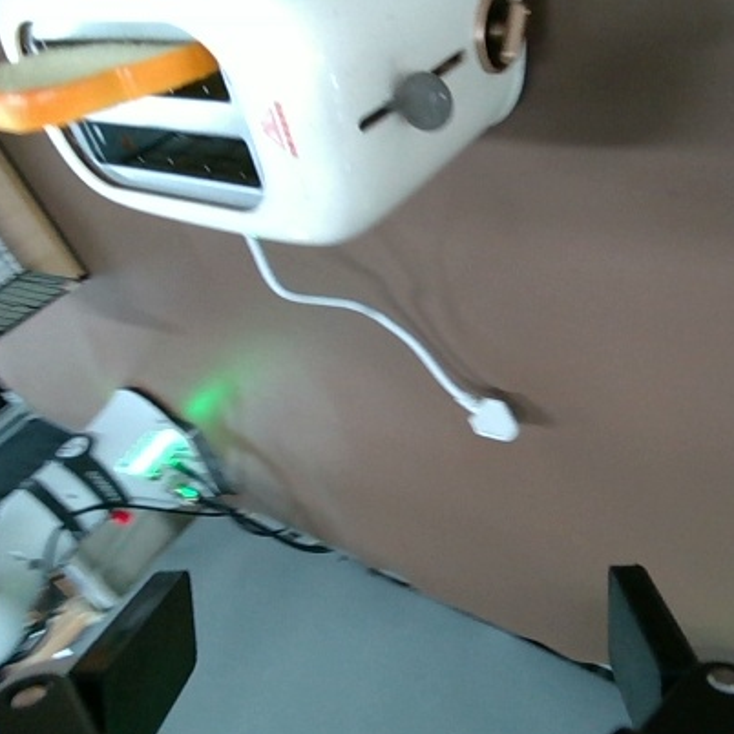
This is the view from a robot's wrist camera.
Q: Before grasping the toaster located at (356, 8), should you move the gripper right? Write 1 for yes and 0 for no.
A: 0
Q: Tell me how much farther the gripper must advance to line up with the toaster. Give it in centimetres.
A: 13.3
